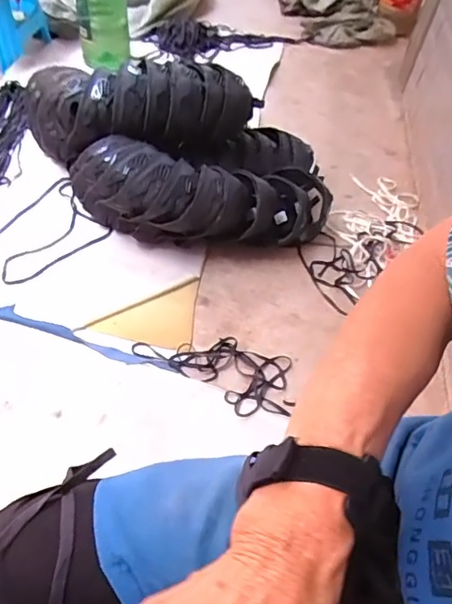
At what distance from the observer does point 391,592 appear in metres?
0.281

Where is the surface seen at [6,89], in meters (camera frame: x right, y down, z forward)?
(-0.695, -0.655, 1.733)

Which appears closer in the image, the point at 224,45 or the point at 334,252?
the point at 334,252

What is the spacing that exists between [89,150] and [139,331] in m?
0.423

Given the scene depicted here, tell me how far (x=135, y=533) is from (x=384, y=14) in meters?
2.628

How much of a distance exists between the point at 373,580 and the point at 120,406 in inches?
27.26

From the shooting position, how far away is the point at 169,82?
3.961 ft

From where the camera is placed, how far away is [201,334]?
1.062 m

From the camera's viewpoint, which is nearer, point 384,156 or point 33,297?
point 33,297

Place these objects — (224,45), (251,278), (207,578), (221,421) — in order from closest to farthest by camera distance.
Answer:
(207,578)
(221,421)
(251,278)
(224,45)

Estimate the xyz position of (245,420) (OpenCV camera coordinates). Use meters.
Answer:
(0.035, 0.219, 0.907)

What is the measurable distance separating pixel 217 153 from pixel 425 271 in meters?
1.114

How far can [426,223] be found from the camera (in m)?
1.380

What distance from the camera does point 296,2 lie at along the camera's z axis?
2553 mm

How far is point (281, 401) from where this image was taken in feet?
3.090

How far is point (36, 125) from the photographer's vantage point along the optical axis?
1.388 meters

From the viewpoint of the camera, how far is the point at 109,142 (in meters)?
1.177

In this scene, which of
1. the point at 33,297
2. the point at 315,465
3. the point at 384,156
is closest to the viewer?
the point at 315,465

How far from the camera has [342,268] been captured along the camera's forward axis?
1.236 meters

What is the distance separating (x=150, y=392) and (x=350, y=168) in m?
0.996

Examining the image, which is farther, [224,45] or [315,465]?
[224,45]

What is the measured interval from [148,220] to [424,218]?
73.5 centimetres

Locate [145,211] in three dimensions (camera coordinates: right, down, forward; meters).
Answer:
(-0.173, -0.184, 1.135)
